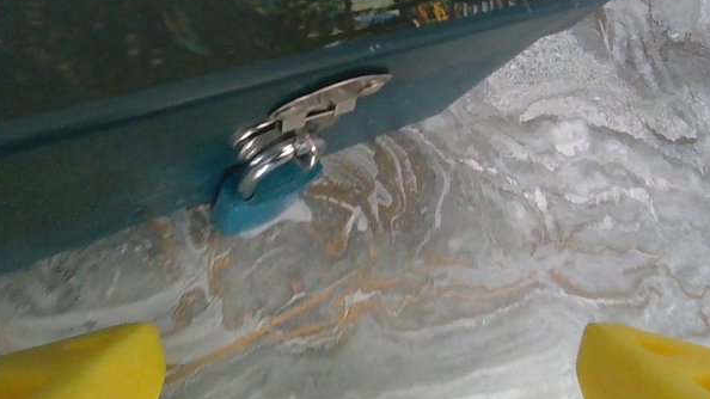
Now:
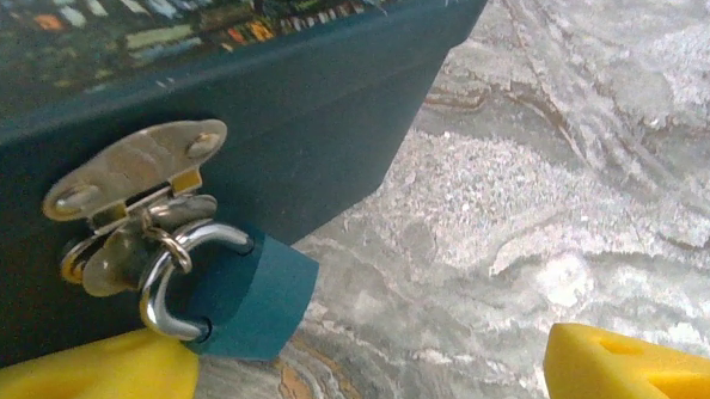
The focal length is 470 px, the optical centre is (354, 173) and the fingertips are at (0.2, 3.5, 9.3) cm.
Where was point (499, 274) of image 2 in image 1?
[526, 121]
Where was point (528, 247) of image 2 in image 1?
[551, 109]
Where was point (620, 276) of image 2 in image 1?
[609, 146]
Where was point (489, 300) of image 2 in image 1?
[516, 137]
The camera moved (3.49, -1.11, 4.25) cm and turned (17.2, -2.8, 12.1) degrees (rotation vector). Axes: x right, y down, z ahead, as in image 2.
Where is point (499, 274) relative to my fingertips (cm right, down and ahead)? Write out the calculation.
Match in image 1: (526, 121)
Lens distortion: small
With the camera's turn undone = (526, 121) rotated by (-17.2, 2.8, -12.1) degrees = (553, 224)
Shift in x = 553 − 499 = 54 px
Pixels from centre = 553 − 354 = 199 px
Depth = (focal length × move right − pixels from centre × move ahead) / shift = (470 × 3.49 − 199 × 4.25) / 54 = (1640.3 − 845.75) / 54 = 794.55 / 54 = 14.7 cm
Right of the camera = (x − centre x) × depth / focal length = (499 − 354) × 14.7 / 470 = 4.5 cm
Down from the camera = (y − centre y) × depth / focal length = (274 − 173) × 14.7 / 470 = 3.2 cm
Offset = (right, down, depth) − fingertips = (4.5, 3.2, 14.7) − (0.2, 3.5, 9.3) = (4.3, -0.3, 5.4) cm
Between the fingers? no
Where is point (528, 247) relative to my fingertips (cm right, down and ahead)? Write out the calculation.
Match in image 1: (551, 109)
Lens distortion: small
With the camera's turn undone = (551, 109) rotated by (-17.2, 2.8, -12.1) degrees = (573, 207)
Shift in x = 573 − 528 = 45 px
Pixels from centre = 573 − 354 = 219 px
Depth = (focal length × move right − pixels from centre × move ahead) / shift = (470 × 3.49 − 219 × 4.25) / 45 = (1640.3 − 930.75) / 45 = 709.55 / 45 = 15.8 cm
Right of the camera = (x − centre x) × depth / focal length = (528 − 354) × 15.8 / 470 = 5.8 cm
Down from the camera = (y − centre y) × depth / focal length = (247 − 173) × 15.8 / 470 = 2.5 cm
Offset = (right, down, depth) − fingertips = (5.8, 2.5, 15.8) − (0.2, 3.5, 9.3) = (5.6, -1.0, 6.5) cm
Between the fingers? no
